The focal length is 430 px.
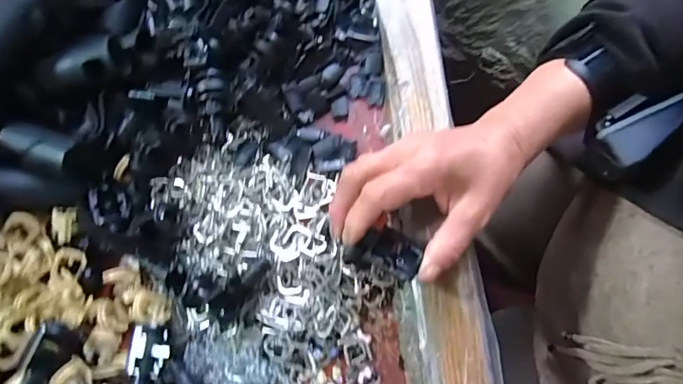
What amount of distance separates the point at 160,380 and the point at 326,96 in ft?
0.793

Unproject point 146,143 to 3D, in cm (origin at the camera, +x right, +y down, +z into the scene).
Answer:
(-14.1, -3.5, 30.9)

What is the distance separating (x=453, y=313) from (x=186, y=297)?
0.182 m

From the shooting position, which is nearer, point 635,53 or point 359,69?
point 635,53

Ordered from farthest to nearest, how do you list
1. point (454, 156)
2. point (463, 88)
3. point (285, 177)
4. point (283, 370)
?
point (463, 88) > point (285, 177) > point (283, 370) > point (454, 156)

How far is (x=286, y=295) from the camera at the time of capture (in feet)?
1.020

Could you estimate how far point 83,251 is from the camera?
32.2 cm

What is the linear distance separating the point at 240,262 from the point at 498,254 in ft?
0.840

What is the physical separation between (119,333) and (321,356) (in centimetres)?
15.3

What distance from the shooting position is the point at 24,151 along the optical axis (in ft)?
1.000

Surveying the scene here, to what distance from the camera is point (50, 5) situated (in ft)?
1.117

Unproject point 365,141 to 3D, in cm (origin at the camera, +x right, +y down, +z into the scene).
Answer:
(1.8, -3.9, 34.2)

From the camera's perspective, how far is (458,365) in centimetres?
28.5

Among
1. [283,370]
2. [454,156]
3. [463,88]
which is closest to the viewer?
[454,156]

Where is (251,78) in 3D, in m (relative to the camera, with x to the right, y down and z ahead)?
(-0.066, -0.082, 0.315)

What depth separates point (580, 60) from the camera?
11.06 inches

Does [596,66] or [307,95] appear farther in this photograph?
[307,95]

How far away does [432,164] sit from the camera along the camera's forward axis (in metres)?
0.251

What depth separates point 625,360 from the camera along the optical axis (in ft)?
0.933

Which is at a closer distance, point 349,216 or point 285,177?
point 349,216

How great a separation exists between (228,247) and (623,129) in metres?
0.273

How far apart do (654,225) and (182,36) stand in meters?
0.376

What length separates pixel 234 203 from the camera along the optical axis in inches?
12.74
